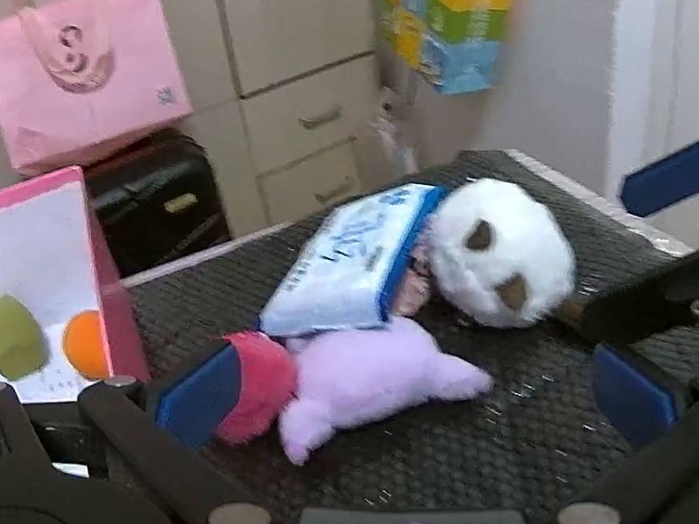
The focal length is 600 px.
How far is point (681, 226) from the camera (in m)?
1.064
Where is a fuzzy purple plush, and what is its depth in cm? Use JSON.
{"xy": [355, 379], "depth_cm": 27.1}
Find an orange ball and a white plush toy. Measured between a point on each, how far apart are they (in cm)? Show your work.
Orange ball: at (81, 340), depth ≈ 30.4 cm
White plush toy: at (502, 260), depth ≈ 31.0 cm
Gap across the image ≈ 24.4 cm
Depth gap = 31.0 - 30.4 = 0.6 cm
Distance = √(gap across the image² + depth gap²) = √(24.4² + 0.6²) = 24.4 cm
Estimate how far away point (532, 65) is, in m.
0.948
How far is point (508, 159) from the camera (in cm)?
53.0
